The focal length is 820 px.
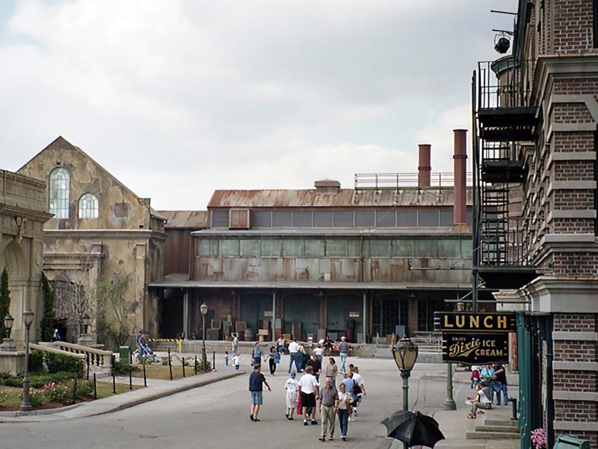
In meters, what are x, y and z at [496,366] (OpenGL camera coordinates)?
(6.92, -4.99, -28.91)

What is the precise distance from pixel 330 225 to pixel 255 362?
103 ft

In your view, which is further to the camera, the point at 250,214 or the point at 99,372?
the point at 250,214

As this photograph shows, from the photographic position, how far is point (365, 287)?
5406 cm

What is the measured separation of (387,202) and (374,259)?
5.65 metres

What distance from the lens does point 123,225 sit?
5903 centimetres

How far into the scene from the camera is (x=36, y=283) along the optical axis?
37915 mm

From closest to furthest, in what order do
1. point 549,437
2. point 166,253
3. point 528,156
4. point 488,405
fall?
point 549,437
point 528,156
point 488,405
point 166,253

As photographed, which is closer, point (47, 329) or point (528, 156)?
point (528, 156)

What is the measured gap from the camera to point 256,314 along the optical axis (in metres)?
58.3

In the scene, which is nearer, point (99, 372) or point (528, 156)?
point (528, 156)

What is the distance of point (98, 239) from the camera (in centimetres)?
5899

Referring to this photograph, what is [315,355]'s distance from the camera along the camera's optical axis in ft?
112

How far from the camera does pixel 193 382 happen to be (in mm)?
34118

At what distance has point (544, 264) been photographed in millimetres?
13738

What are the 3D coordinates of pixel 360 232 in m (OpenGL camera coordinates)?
(4.24, -0.58, -56.75)

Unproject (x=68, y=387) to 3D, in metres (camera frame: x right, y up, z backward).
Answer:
(-7.69, -5.46, -26.92)

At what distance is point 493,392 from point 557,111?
18.1m

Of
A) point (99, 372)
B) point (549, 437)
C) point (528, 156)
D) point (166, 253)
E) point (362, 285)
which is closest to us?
point (549, 437)

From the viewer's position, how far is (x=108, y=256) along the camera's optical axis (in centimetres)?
5886

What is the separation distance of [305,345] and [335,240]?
28.1 feet

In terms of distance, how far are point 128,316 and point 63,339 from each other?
5.14m

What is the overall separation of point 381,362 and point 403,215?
48.5 feet
